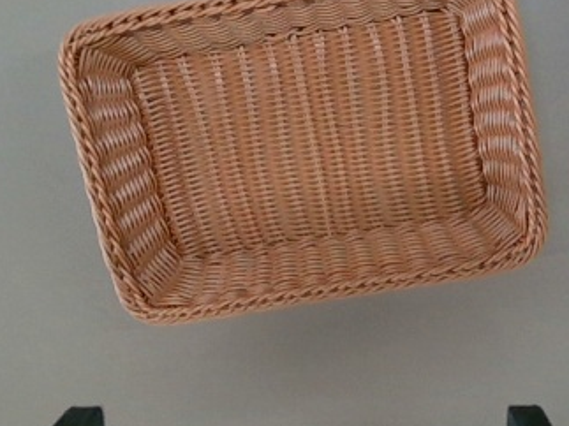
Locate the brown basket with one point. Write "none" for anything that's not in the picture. 312,282
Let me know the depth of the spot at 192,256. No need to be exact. 61 cm
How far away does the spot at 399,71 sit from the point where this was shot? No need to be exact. 55 cm
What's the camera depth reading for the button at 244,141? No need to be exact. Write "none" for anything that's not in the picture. none
